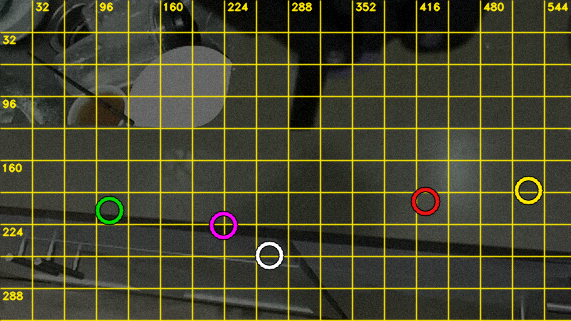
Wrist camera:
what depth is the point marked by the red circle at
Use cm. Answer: approximately 45.2 cm
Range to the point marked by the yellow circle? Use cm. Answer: approximately 44.1 cm
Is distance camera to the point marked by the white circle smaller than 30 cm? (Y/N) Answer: N
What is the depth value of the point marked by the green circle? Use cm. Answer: approximately 50.3 cm
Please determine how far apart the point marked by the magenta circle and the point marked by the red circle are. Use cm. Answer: approximately 17.5 cm
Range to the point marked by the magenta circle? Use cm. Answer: approximately 48.2 cm
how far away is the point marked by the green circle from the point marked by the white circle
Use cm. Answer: approximately 16.5 cm
